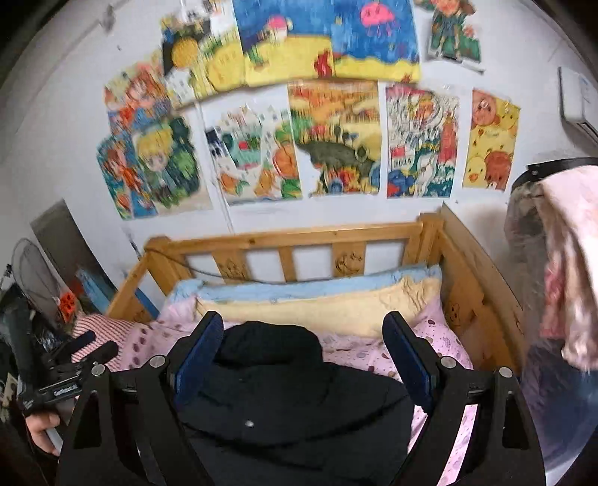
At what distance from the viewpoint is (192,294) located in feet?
2.697

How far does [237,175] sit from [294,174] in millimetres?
183

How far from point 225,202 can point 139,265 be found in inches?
16.26

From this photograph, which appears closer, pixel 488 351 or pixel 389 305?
pixel 488 351

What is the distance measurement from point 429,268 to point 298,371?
60.8cm

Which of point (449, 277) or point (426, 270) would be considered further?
point (426, 270)

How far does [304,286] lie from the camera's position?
81.8cm

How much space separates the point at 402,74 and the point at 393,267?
0.691m

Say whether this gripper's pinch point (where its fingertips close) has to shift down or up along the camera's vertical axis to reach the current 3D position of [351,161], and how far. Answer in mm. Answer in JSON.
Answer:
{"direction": "up", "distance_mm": 310}

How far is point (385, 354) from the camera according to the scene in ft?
1.363

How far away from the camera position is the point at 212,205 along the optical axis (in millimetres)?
752

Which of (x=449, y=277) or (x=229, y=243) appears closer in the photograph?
(x=449, y=277)

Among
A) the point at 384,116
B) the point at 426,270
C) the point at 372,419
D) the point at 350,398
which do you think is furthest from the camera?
the point at 426,270

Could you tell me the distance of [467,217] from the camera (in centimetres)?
66.6

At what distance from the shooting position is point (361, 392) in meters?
0.316

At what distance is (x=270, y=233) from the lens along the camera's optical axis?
756 millimetres

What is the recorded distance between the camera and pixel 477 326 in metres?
0.456

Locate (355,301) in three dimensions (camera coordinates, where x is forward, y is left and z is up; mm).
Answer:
(729, -178, -158)

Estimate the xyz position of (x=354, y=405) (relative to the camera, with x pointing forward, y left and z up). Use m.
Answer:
(0.303, -0.085, -0.240)

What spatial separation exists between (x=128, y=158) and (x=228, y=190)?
1.429ft

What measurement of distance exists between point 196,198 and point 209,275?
32.8 centimetres

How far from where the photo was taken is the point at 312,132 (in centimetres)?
59.3

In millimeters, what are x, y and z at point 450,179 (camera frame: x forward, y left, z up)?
(642, -510, 251)

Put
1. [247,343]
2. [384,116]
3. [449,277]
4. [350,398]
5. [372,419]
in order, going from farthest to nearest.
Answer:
[449,277]
[384,116]
[247,343]
[350,398]
[372,419]

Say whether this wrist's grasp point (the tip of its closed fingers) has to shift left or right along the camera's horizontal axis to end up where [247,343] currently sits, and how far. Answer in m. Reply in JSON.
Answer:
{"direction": "left", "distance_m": 0.091}

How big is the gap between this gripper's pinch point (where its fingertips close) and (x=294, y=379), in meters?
0.265

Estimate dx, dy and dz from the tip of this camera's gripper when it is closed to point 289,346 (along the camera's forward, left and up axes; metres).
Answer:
(0.228, 0.020, -0.115)
